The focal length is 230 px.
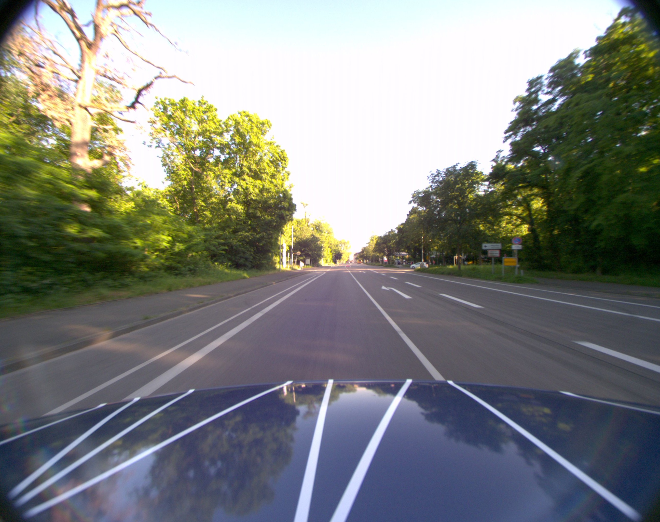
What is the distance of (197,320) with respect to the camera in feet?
23.7

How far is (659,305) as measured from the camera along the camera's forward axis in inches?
355

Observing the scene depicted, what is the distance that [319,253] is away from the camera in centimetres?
6602

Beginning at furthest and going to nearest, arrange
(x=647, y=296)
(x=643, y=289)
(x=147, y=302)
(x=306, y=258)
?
(x=306, y=258) > (x=643, y=289) > (x=647, y=296) > (x=147, y=302)

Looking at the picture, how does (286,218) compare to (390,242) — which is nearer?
(286,218)

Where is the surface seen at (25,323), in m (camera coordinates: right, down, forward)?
(-8.28, 1.61, 6.26)

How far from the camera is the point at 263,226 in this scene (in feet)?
86.6

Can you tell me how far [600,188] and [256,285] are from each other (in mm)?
22526

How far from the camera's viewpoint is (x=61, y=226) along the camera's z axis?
8088 mm

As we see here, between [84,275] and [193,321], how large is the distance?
558 cm

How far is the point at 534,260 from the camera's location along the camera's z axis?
24044 millimetres

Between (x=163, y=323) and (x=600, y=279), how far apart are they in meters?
25.0

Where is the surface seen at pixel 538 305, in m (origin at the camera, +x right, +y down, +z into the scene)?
(7.38, 1.51, 8.26)

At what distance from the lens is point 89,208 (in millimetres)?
10732

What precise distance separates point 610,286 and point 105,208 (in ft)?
90.5

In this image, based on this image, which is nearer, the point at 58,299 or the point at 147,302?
the point at 58,299

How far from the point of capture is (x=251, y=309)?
873 cm

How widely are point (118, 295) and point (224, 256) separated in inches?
587

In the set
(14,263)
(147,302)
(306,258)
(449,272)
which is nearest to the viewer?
(14,263)

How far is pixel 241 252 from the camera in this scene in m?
25.3

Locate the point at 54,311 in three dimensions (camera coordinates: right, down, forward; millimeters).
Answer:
(-8665, 1497, 7258)

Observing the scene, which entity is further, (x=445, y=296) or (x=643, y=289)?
(x=643, y=289)

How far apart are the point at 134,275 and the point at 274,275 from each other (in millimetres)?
15930
